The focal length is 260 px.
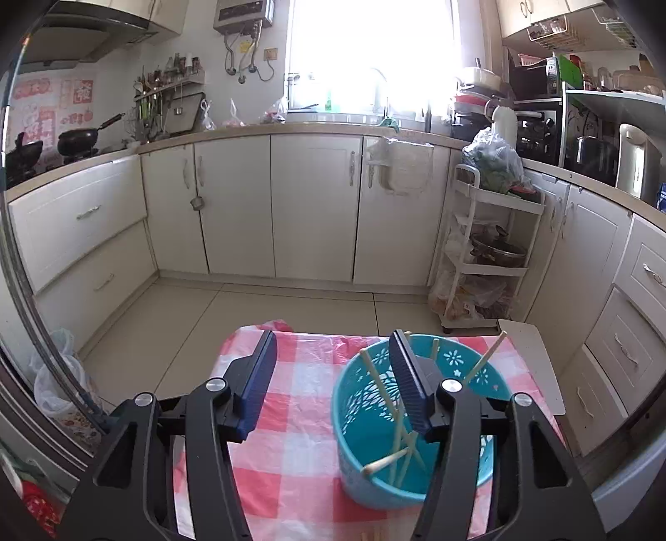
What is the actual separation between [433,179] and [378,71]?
2.390ft

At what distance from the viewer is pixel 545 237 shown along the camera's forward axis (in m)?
0.738

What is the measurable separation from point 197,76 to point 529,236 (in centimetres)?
201.3

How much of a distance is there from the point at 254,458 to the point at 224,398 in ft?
0.758

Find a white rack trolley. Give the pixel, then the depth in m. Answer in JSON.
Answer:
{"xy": [483, 258], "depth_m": 0.863}

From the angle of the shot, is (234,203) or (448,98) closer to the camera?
(234,203)

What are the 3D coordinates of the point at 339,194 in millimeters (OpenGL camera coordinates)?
(32, 310, -1019)

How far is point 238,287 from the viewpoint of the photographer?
1274 mm

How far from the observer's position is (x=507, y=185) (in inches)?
27.24

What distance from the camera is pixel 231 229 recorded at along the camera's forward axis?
1116 mm

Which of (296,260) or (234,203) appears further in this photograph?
(296,260)

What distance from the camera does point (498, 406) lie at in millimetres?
67

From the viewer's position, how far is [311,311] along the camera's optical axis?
114.5cm

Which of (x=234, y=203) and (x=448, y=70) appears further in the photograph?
(x=448, y=70)

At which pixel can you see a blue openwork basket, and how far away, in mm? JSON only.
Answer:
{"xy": [365, 483], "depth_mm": 107}

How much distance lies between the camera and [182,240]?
3.775 ft

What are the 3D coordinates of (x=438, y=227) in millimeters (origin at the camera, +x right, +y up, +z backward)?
(471, 189, -1051)

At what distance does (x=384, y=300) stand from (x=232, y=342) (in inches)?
37.80

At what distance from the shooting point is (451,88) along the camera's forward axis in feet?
3.922
